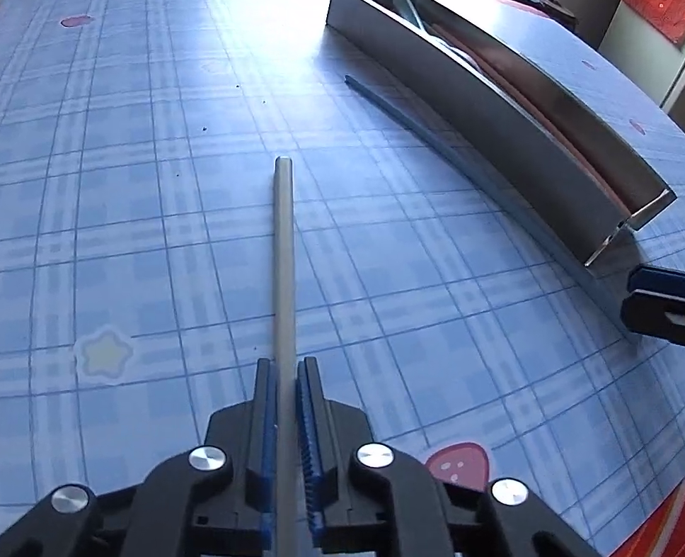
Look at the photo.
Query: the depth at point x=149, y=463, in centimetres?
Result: about 10.5 centimetres
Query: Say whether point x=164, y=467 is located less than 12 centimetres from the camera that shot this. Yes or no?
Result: yes
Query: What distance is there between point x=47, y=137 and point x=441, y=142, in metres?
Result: about 0.207 metres
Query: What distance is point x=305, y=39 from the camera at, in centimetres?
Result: about 28.6 centimetres
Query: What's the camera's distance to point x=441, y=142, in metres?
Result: about 0.230 metres
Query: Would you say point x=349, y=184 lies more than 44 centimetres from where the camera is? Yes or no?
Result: no
